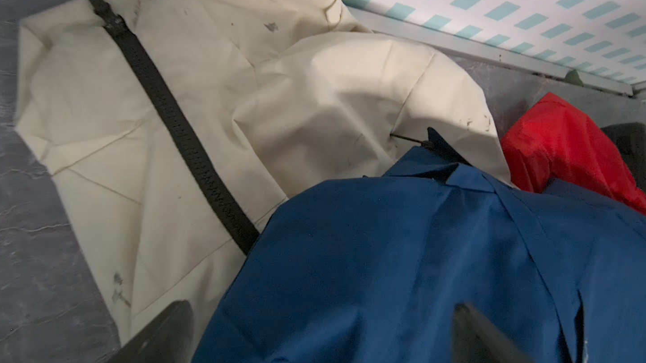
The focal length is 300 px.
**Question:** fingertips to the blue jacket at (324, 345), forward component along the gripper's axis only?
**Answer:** 1 centimetre

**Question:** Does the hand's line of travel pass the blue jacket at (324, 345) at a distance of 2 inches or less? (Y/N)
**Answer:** Y

